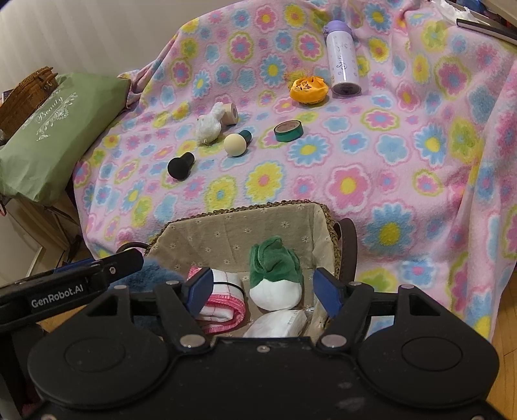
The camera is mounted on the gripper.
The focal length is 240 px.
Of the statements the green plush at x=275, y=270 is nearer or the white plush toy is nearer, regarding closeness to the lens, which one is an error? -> the white plush toy is nearer
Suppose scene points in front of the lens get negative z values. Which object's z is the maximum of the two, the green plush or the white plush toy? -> the green plush
